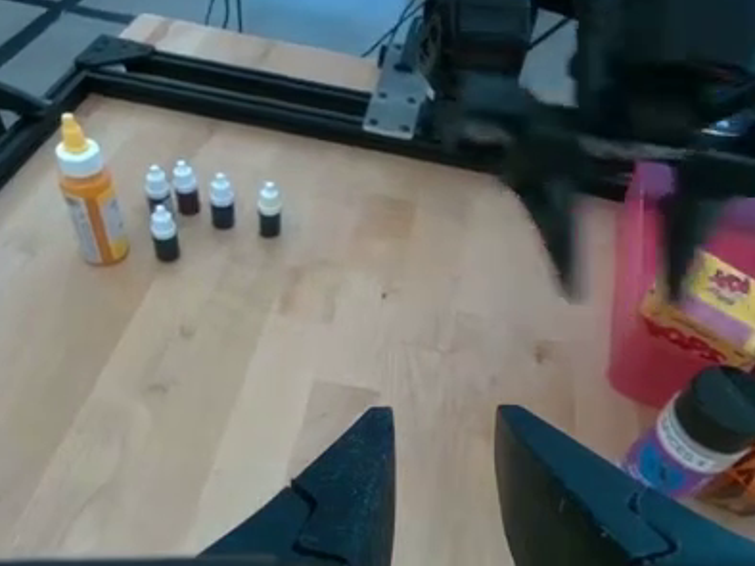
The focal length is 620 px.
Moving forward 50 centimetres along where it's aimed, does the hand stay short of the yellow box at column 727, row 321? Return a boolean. False
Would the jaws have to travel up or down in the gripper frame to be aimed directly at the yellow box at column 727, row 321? Down
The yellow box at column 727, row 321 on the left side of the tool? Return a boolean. False
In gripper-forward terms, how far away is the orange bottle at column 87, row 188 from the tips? Approx. 0.330 metres
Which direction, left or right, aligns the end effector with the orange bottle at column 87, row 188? Left
